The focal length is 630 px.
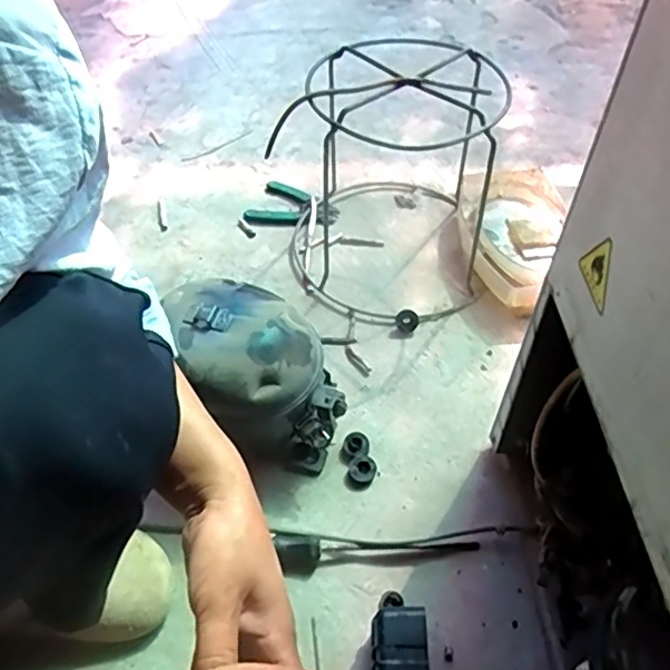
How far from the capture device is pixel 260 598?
0.364 m

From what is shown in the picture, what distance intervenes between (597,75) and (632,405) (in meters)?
0.950

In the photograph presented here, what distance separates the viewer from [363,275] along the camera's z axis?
0.836 metres

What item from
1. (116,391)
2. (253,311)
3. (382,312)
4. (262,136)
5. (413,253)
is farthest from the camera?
(262,136)

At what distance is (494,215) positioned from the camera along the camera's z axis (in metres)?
0.858

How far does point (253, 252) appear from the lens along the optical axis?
86.9 cm

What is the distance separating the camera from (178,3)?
1.935 m

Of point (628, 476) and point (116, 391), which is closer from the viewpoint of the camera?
point (116, 391)

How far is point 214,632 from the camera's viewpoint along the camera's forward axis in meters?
0.343

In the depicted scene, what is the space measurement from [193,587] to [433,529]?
0.317m

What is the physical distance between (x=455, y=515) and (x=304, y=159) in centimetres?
61.9

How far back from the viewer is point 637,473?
34.8 cm

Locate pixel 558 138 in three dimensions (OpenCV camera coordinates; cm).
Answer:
(37.1, -32.6, 104.1)

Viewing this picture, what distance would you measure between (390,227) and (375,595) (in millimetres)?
512

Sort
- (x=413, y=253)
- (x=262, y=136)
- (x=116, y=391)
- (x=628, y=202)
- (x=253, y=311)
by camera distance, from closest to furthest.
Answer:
(x=116, y=391), (x=628, y=202), (x=253, y=311), (x=413, y=253), (x=262, y=136)

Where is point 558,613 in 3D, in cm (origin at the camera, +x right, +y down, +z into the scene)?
(19.5, 24.4, 54.8)

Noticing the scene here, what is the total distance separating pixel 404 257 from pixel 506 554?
1.372 ft

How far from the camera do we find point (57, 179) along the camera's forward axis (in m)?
0.242

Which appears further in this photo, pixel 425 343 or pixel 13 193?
pixel 425 343

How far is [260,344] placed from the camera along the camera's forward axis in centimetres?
56.7

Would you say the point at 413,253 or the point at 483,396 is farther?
the point at 413,253

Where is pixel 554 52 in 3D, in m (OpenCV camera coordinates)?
(0.429, -0.551, 1.223)

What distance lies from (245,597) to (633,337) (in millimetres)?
264
